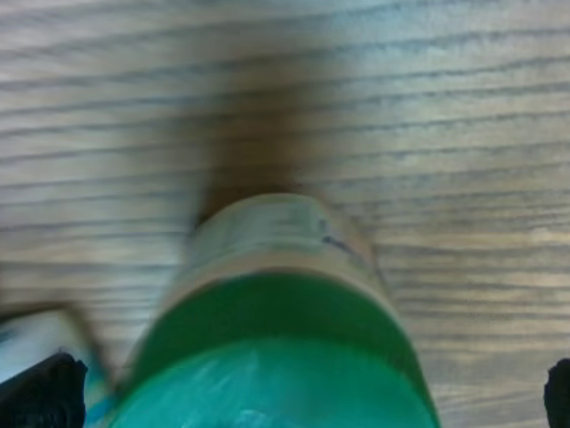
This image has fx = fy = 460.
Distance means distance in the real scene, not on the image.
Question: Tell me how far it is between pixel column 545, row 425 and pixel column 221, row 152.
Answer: From pixel column 545, row 425 to pixel column 221, row 152 it is 17.8 cm.

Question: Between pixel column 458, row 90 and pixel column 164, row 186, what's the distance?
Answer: As the crow flies, pixel column 458, row 90 to pixel column 164, row 186 is 10.0 cm.

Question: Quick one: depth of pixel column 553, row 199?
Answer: The range from the camera to pixel column 553, row 199 is 15.6 cm.

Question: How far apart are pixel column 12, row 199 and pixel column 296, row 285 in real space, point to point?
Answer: The segment joining pixel column 12, row 199 and pixel column 296, row 285 has a length of 11.2 cm.

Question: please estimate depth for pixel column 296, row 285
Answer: The range from the camera to pixel column 296, row 285 is 9.0 cm.

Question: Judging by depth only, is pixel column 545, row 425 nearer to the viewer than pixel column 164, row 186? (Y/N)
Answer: N

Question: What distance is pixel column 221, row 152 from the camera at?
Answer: The image puts pixel column 221, row 152 at a depth of 15.0 cm.

